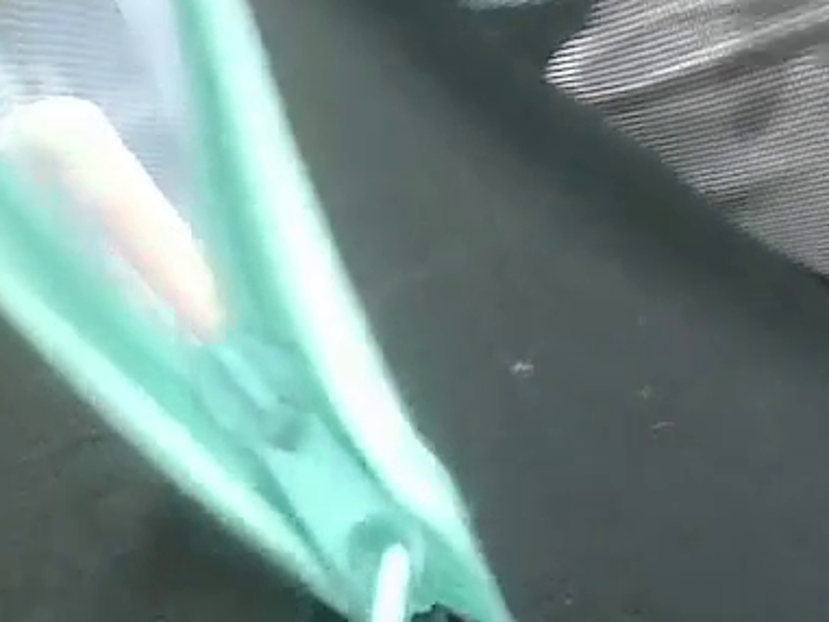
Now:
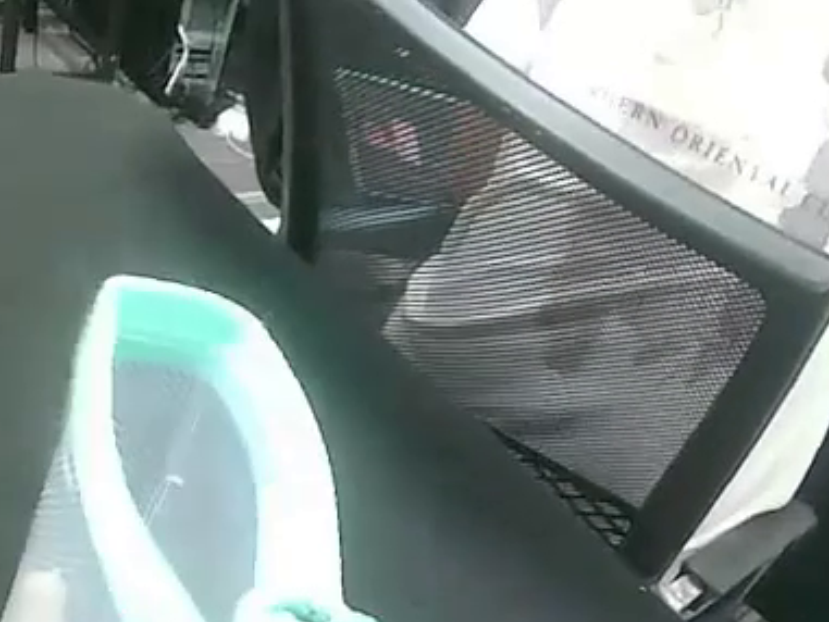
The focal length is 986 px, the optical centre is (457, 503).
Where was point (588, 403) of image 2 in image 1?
[781, 169]
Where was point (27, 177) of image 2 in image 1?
out of view
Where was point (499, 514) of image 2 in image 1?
[686, 292]
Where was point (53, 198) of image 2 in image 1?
out of view
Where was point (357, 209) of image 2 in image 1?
out of view
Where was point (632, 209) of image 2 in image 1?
out of view
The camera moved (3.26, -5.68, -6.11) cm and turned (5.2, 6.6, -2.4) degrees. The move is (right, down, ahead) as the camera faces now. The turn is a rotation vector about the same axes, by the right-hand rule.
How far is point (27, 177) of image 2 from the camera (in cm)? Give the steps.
In image 1: out of view, so can't triangulate
Depth by eye ≈ 57.4 cm
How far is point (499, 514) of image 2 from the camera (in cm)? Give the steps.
In image 1: (686, 292)
Lens distortion: small
With the camera's turn undone = (686, 292) rotated by (-5.2, -6.6, 2.4) degrees = (573, 394)
Disparity in y = 394 − 514 = -120 px
Pixels from centre = 394 − 503 = -109 px
Depth = (focal length × move down − pixels from centre × move ahead) ÷ disparity = (986 × (-5.68) − (-109) × (-6.11)) ÷ (-120) = (-5600.48 − 665.99) ÷ (-120) = -6266.47 ÷ (-120) = 52.2 cm
